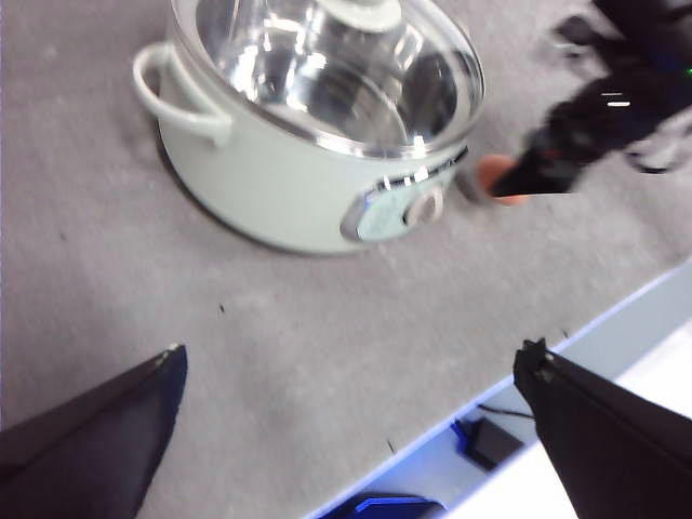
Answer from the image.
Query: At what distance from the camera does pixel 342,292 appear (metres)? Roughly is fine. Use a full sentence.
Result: The distance between the lens and pixel 342,292 is 0.41 m.
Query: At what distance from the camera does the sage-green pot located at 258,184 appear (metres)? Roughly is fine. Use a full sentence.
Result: The distance between the lens and the sage-green pot located at 258,184 is 0.33 m.
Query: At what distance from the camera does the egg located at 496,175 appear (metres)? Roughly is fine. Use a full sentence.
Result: The distance between the lens and the egg located at 496,175 is 0.49 m.
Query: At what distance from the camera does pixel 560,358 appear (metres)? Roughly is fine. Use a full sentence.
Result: The distance between the lens and pixel 560,358 is 0.12 m.
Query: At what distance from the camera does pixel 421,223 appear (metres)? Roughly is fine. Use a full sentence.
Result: The distance between the lens and pixel 421,223 is 0.39 m.
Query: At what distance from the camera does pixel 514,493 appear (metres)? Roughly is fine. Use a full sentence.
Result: The distance between the lens and pixel 514,493 is 0.37 m.
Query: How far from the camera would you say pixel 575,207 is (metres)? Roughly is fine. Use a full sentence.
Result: Pixel 575,207 sits 0.59 m from the camera.
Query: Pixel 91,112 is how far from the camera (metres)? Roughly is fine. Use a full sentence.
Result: From the look of it, pixel 91,112 is 0.42 m from the camera.
